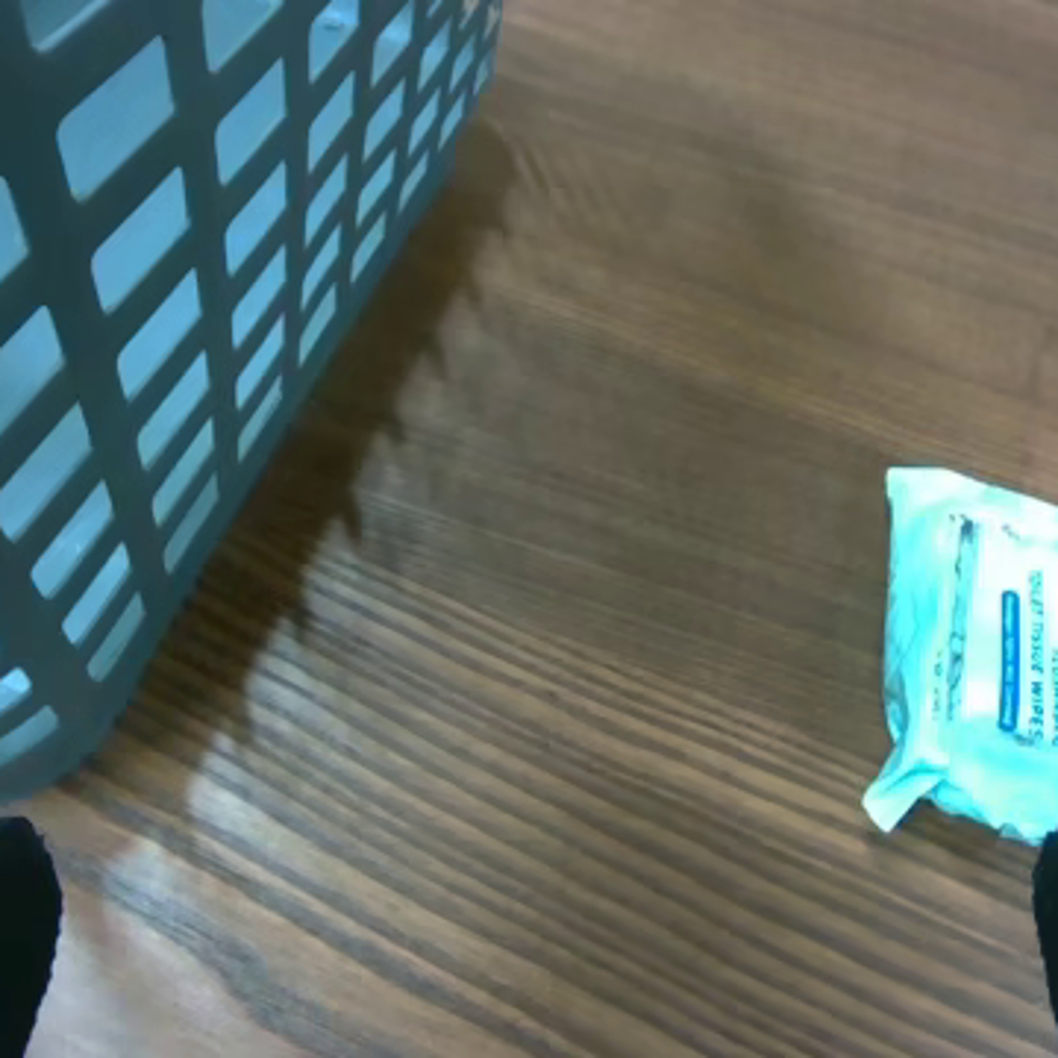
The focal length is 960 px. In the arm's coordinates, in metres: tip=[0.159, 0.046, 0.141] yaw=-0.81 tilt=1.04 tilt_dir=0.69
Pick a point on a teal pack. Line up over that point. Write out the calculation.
Teal pack: at (1015, 574)
Spot straight below the gripper: (464, 1031)
Offset right in the picture: about 0.153 m
Offset up in the picture: about 0.118 m
Picture right, in the arm's axes = (cos(yaw), sin(yaw)) = (cos(-0.81), sin(-0.81)) = (0.689, -0.724)
Picture up, in the arm's axes = (-sin(yaw), cos(yaw)) = (0.724, 0.689)
Move = offset right * picture right + offset up * picture up = 0.153 * (0.689, -0.724) + 0.118 * (0.724, 0.689) = (0.191, -0.029) m
Target = tip + move = (0.159, 0.046) + (0.191, -0.029) = (0.350, 0.017) m
Length of the move = sqrt(0.191^2 + (-0.029)^2) = 0.193 m
Lined up already (within 0.02 m)? 0.193 >= 0.02, so no
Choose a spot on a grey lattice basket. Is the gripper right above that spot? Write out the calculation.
Grey lattice basket: at (10, 224)
Spot straight below the gripper: (464, 1031)
Offset right in the picture: about -0.073 m
Offset up in the picture: about 0.078 m
Picture right, in the arm's axes = (cos(yaw), sin(yaw)) = (cos(-0.81), sin(-0.81)) = (0.689, -0.724)
Picture up, in the arm's axes = (-sin(yaw), cos(yaw)) = (0.724, 0.689)
Move = offset right * picture right + offset up * picture up = -0.073 * (0.689, -0.724) + 0.078 * (0.724, 0.689) = (0.006, 0.107) m
Target = tip + move = (0.159, 0.046) + (0.006, 0.107) = (0.165, 0.153) m
Length of the move = sqrt(0.006^2 + 0.107^2) = 0.107 m
Lined up (within 0.02 m)? 0.107 >= 0.02, so no
